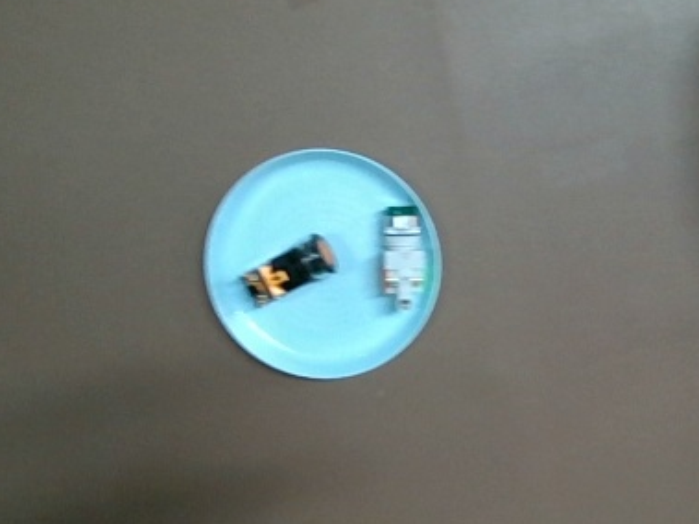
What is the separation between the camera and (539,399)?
606 mm

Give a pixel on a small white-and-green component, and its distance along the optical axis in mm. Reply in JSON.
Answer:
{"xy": [404, 255], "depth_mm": 560}

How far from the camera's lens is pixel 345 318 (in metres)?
0.597

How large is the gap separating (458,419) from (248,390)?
0.182m

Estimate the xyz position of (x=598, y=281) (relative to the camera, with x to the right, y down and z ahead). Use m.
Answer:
(0.212, 0.016, 0.592)

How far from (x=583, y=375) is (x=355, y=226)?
23.7 cm

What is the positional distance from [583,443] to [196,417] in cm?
34.0

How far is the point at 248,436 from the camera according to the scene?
0.615m

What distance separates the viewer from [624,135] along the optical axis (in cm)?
57.7

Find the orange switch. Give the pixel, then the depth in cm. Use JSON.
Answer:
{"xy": [290, 272], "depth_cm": 56.5}

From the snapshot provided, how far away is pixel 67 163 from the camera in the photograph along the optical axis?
58.9 cm

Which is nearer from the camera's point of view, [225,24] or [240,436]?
[225,24]

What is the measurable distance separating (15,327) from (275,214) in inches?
9.08

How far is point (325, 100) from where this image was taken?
1.900 feet

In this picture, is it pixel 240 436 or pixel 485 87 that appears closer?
pixel 485 87

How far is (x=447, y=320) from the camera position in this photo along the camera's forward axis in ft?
1.966

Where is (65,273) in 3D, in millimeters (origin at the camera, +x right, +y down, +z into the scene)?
(-226, 11, 600)

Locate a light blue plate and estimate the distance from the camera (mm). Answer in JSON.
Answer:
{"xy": [314, 355], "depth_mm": 600}

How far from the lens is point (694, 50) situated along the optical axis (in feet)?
1.860
